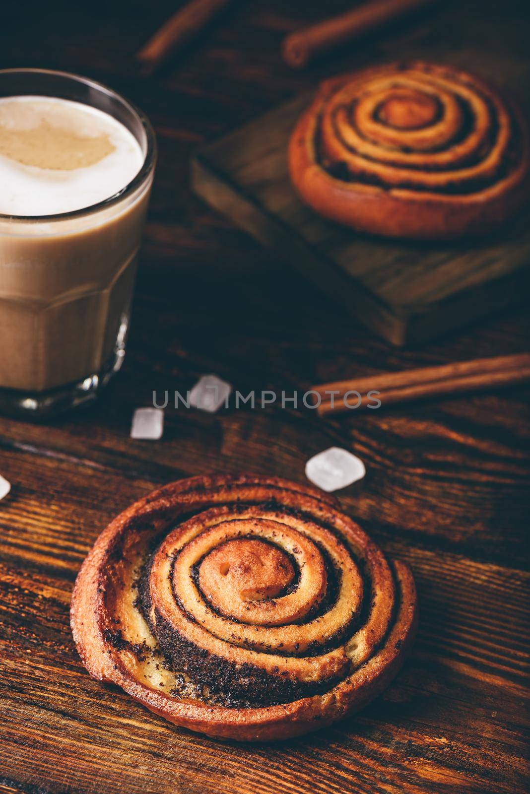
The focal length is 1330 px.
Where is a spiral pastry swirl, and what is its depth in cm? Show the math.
Pixel: (243, 607)
Edge pixels: (74, 590), (414, 626)
Size in pixels = √((414 - 74)² + (626 - 590)²) = 342 px
Actual size ≈ 11.0 cm
Depth = focal length · actual size / size in pixels = 1330 · 11.0 / 342 = 42.8 cm
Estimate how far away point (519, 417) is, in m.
0.526
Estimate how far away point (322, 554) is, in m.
0.443
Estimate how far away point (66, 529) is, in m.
0.467
